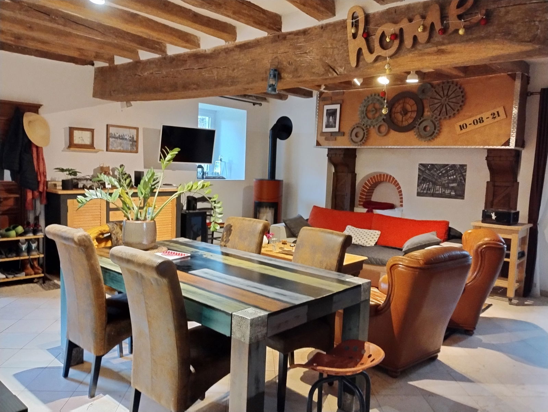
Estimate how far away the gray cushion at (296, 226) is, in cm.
640.0
